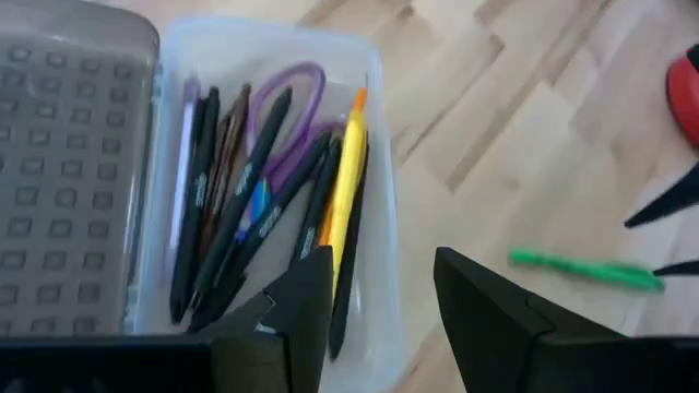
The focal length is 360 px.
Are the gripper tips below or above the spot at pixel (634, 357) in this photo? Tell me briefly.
In the photo, the gripper tips are above the spot at pixel (634, 357).

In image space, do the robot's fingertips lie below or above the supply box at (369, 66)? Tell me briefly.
The robot's fingertips appear below the supply box at (369, 66) in the photo.

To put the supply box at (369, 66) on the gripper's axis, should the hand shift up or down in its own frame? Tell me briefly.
It's up.

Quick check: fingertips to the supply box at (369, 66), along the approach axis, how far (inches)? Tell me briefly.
About 7.8 inches along the axis.

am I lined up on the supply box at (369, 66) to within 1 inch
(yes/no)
No

